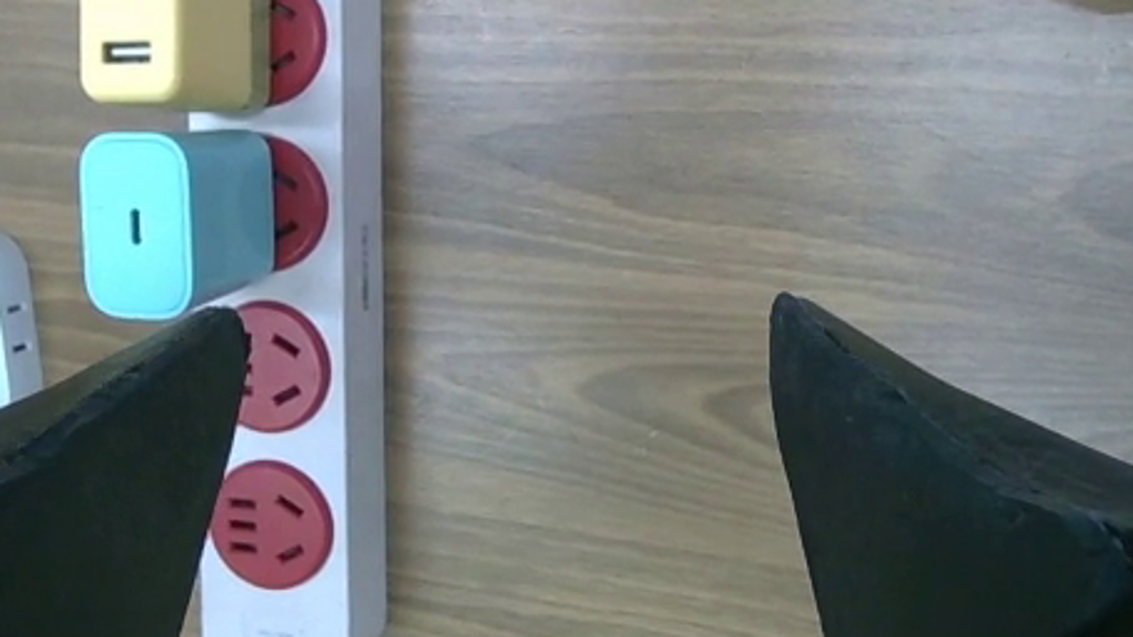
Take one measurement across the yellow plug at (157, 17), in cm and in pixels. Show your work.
Real size ≈ 4.6 cm
Endpoints: (80, 17), (267, 17)
Size in the image = 267 - 80 = 187 px
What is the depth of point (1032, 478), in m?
0.079
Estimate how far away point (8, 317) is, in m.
0.305
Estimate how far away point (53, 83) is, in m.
0.309
